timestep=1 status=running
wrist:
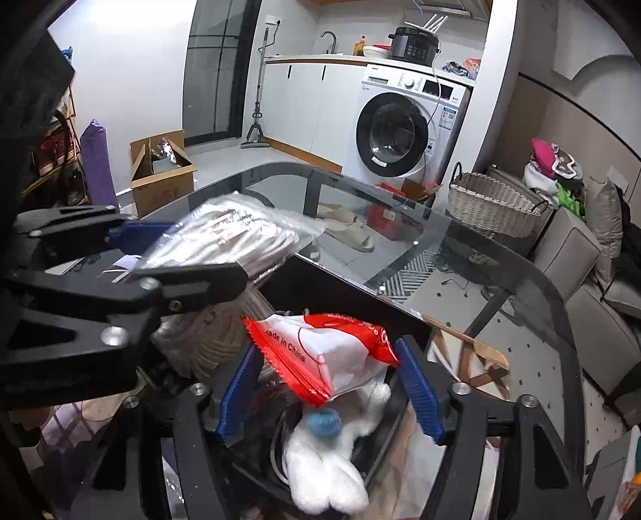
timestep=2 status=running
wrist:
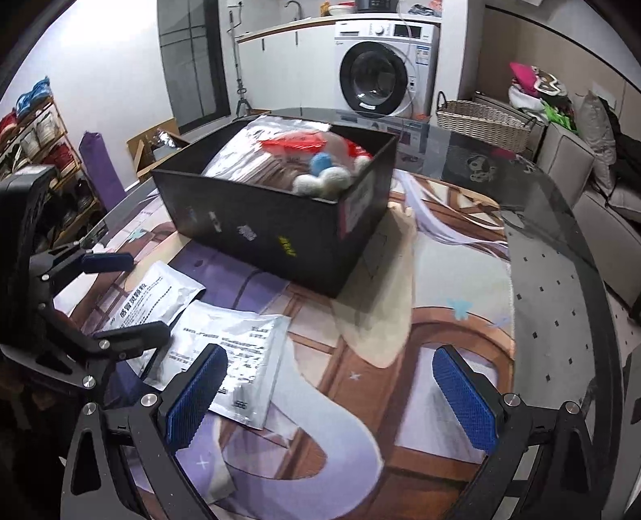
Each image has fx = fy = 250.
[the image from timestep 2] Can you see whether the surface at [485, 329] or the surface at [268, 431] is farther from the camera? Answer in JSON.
{"result": "surface at [485, 329]"}
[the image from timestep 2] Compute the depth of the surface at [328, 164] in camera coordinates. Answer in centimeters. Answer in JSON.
{"result_cm": 12.9}
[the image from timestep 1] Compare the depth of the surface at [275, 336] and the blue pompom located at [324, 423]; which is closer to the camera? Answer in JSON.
{"result": "blue pompom located at [324, 423]"}
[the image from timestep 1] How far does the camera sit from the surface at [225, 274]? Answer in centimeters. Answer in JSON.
{"result_cm": 10.3}
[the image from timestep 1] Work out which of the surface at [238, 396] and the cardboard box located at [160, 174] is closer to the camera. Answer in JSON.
{"result": "surface at [238, 396]"}
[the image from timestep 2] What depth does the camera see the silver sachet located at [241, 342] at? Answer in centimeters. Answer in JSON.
{"result_cm": 13.8}
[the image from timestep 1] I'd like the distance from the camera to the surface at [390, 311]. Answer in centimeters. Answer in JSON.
{"result_cm": 14.0}
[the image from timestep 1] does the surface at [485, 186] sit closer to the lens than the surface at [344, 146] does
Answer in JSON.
{"result": true}
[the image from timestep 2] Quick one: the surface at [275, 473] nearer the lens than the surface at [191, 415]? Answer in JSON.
{"result": false}
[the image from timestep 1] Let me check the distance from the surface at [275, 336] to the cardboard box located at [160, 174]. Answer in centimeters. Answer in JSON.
{"result_cm": 118.9}
